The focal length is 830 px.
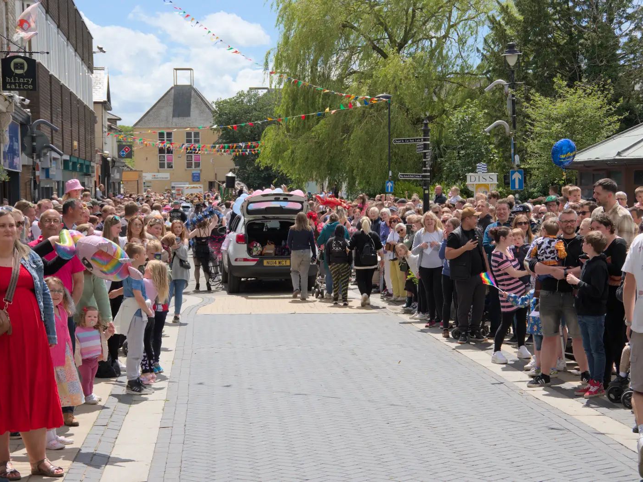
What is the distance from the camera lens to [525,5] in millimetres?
37037

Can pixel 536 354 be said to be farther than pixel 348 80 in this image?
No

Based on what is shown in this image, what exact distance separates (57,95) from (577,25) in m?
23.8

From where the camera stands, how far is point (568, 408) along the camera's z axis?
25.5 feet

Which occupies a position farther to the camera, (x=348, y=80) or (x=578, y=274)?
(x=348, y=80)

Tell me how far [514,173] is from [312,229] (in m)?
5.31

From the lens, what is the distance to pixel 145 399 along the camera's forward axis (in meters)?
8.36

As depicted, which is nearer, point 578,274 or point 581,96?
point 578,274

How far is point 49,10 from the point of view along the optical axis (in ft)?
118

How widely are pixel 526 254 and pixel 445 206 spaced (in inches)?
222

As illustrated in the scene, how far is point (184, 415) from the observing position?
7.66m

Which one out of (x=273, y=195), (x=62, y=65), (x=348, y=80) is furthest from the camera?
(x=62, y=65)

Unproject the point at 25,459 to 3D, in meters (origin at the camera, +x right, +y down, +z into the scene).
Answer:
(-2.19, 1.61, 6.14)

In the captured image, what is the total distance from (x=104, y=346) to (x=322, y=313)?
280 inches

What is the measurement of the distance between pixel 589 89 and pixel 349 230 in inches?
614

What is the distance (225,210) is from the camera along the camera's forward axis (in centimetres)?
2829

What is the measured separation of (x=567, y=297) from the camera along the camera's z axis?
8.50 m

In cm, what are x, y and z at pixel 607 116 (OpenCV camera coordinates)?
(1105, -481, 3199)

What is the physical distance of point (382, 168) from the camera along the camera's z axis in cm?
3249

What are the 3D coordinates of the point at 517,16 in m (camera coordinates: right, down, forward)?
(8.99, -10.27, 37.97)

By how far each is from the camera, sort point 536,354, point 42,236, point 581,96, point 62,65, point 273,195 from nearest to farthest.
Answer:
1. point 42,236
2. point 536,354
3. point 273,195
4. point 581,96
5. point 62,65

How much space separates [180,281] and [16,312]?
7.63m

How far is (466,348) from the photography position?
11.2 metres
